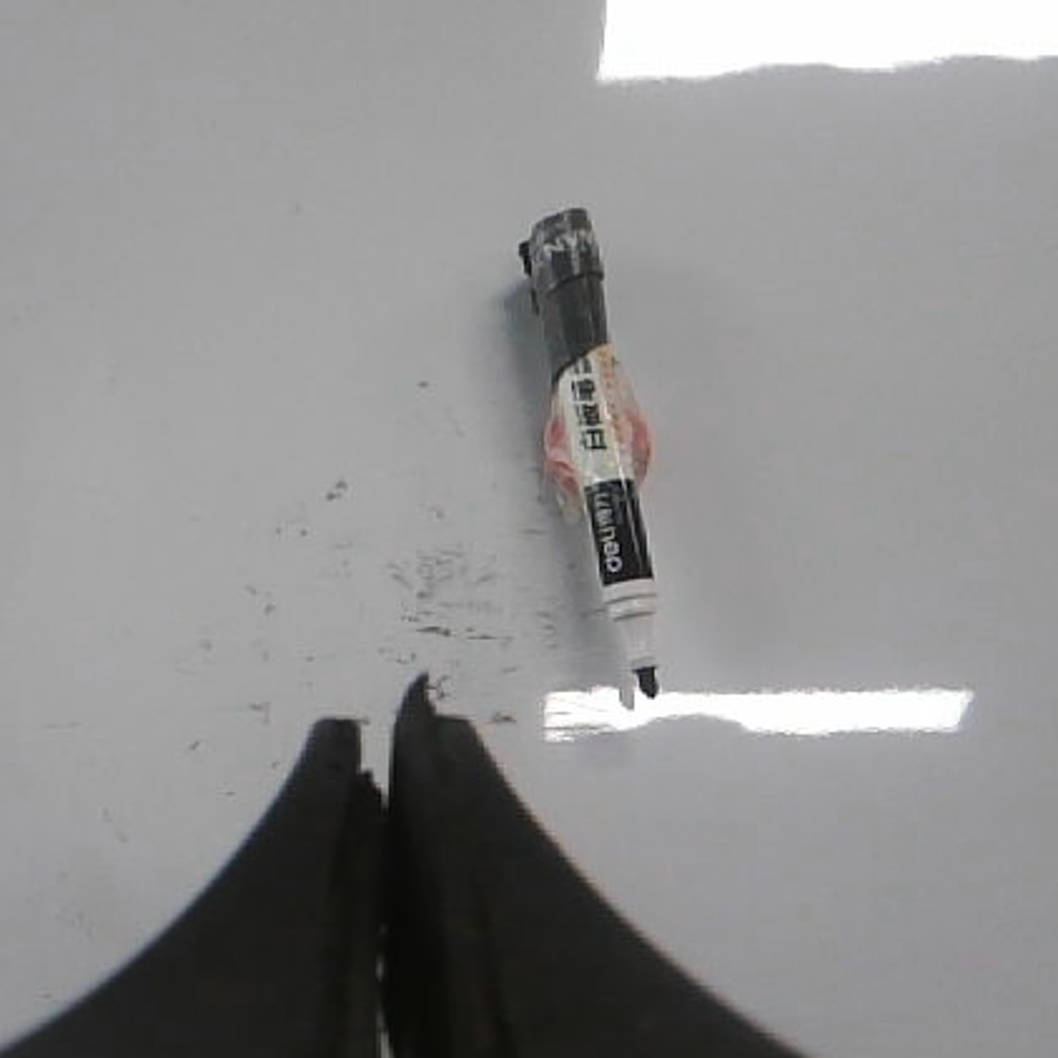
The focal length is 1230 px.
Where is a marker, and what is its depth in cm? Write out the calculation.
Location: (600, 442)
Edges: (559, 213), (637, 683)
Span in the image = sqrt((637 - 559)^2 + (683 - 213)^2) = 476 px
Actual span: about 13.2 cm
Distance = focal length * actual span / span in the image = 1230 * 13.2 / 476 = 34.1 cm
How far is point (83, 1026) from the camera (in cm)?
6.3
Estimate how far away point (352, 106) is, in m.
0.385
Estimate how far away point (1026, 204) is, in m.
0.368
